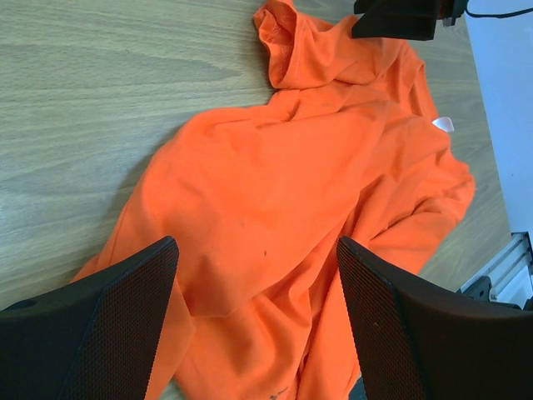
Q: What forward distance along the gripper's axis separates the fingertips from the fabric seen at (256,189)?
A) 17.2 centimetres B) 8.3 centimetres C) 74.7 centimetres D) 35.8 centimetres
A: B
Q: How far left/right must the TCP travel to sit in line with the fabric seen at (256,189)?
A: left: 0.4 centimetres
